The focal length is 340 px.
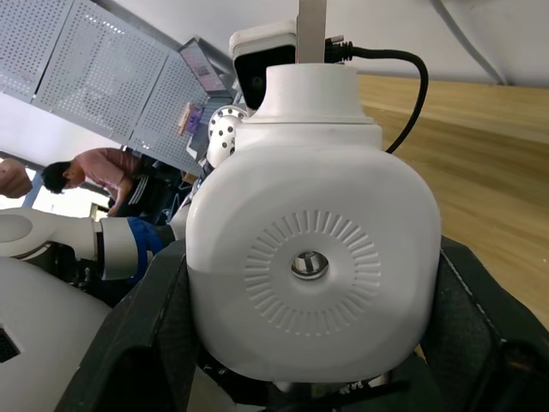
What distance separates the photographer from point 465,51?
383 mm

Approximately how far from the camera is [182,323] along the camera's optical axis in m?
0.07

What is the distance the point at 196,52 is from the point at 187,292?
112.2 centimetres

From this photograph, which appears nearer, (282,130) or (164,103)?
(282,130)

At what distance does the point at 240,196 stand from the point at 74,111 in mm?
1401

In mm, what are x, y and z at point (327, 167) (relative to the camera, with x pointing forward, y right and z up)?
(69, 11, 7)

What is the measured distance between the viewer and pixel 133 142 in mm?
1305

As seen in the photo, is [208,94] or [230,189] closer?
[230,189]

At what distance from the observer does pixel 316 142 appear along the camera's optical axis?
0.07 metres

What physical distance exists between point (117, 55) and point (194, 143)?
1.331 feet

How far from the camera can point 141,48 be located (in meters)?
1.19

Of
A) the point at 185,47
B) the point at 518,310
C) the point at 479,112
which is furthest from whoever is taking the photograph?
the point at 185,47

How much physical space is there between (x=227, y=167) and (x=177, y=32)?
1206 mm

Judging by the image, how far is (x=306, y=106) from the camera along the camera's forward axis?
0.242 ft

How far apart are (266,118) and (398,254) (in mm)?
41

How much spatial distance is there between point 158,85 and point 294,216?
52.48 inches

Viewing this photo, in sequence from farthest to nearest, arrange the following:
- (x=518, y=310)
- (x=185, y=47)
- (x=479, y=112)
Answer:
(x=185, y=47) > (x=479, y=112) > (x=518, y=310)

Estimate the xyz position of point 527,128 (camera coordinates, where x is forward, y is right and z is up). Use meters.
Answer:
(0.321, 0.245, 0.073)

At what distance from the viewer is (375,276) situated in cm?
7.3

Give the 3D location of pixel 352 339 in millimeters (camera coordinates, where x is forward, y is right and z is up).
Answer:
(77, 18, -31)

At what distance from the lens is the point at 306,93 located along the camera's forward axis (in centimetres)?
7.3

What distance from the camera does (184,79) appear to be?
125.9 centimetres

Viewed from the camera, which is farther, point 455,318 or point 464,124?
point 464,124
